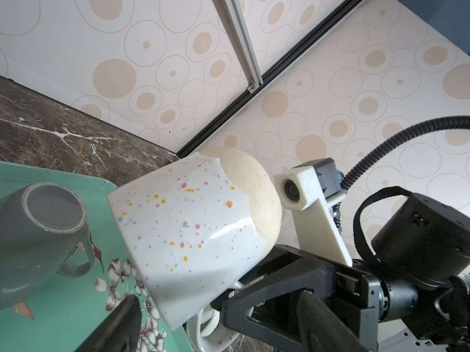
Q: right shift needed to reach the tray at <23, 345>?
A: No.
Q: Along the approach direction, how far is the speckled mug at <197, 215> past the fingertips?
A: 28 mm.
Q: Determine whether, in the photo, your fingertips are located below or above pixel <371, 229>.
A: Below.
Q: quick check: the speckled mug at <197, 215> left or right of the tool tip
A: Left.
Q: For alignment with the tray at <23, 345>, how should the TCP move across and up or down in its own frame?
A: Left: 182 mm, then down: 123 mm.
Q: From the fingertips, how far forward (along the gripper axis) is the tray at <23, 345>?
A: 48 mm.
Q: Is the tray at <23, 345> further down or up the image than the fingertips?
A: Down.
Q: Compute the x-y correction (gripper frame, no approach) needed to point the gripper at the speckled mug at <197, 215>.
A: Left: 11 mm, then up: 26 mm.
